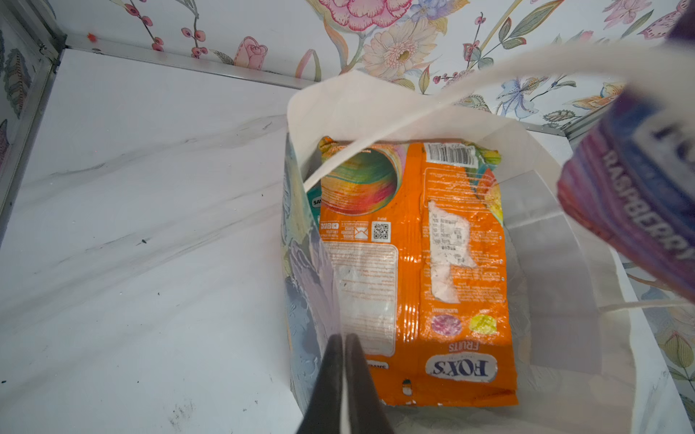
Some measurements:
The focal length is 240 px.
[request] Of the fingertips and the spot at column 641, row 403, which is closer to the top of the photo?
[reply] The fingertips are nearer the top of the photo than the spot at column 641, row 403.
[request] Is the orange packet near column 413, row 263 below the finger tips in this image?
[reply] No.
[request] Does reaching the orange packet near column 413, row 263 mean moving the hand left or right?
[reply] Right!
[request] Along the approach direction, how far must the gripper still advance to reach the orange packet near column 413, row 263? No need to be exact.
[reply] Around 0.06 m forward.
